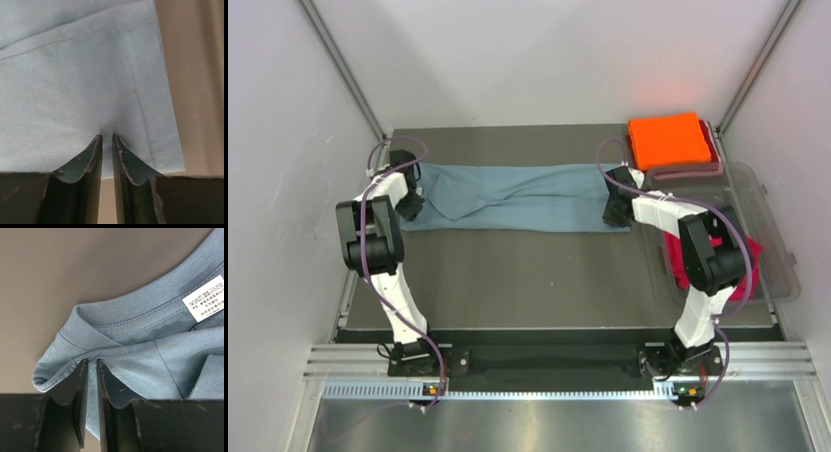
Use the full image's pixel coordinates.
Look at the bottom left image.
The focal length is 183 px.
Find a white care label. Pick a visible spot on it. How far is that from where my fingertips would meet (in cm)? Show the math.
Where the fingertips would meet: at (91, 363), depth ≈ 14.9 cm
White care label: at (210, 298), depth ≈ 11.5 cm
Ahead = object depth − fingertip depth = 11.5 − 14.9 = -3.4 cm
Right of the fingertips ≈ 7.5 cm
Down from the fingertips ≈ -4.6 cm
Straight-line distance = √(ahead² + right² + down²) = √((-3.4)² + 7.5² + (-4.6)²) = 9.4 cm
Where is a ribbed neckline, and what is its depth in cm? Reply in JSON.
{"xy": [144, 307], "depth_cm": 13.0}
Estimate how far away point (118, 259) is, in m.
0.12
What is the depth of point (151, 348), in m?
0.13
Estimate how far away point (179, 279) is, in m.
0.12
